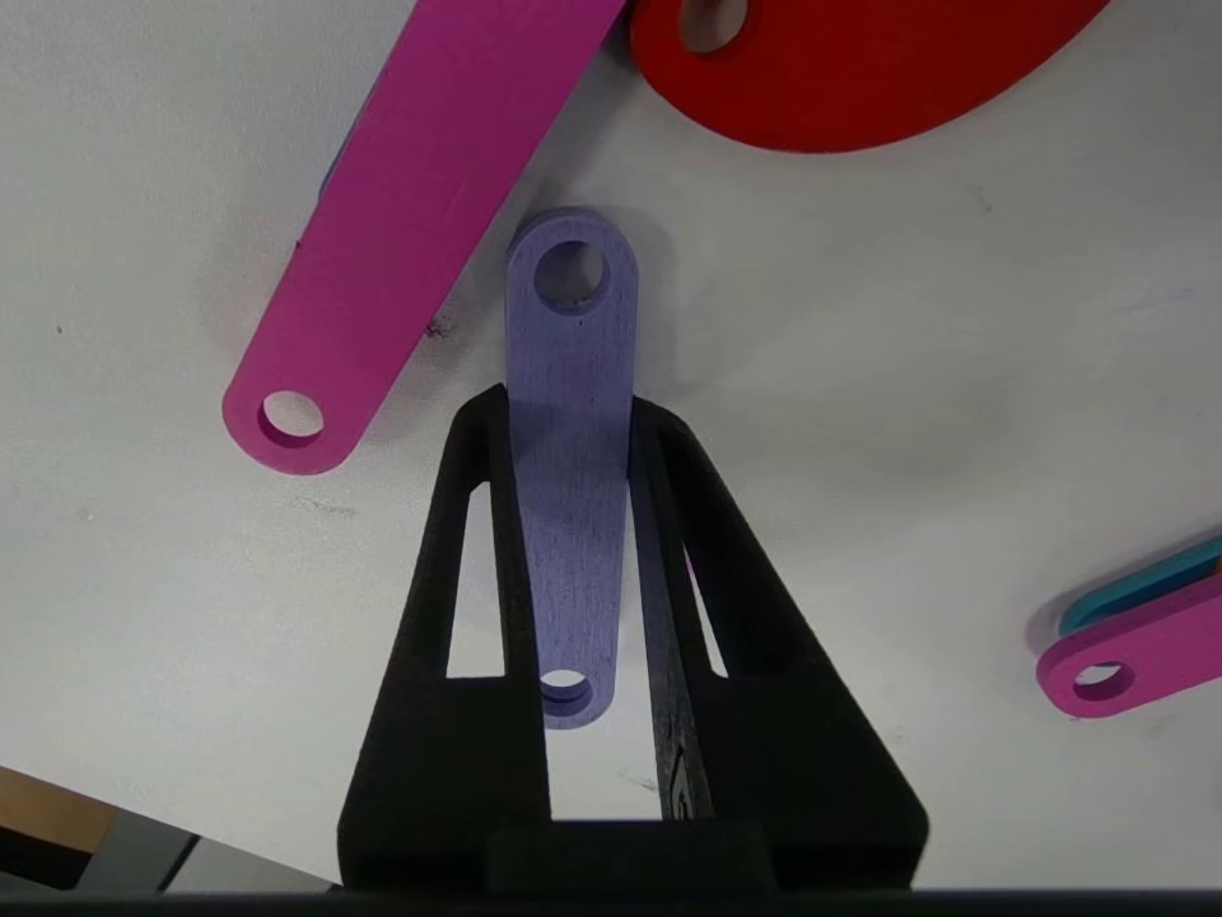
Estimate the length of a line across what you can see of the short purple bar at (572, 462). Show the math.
True size: about 8.0 cm
Endpoints: (572, 206), (572, 729)
Size in pixels = 729 - 206 = 523 px
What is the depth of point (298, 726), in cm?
17.1
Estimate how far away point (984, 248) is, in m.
0.114
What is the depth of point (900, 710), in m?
0.162
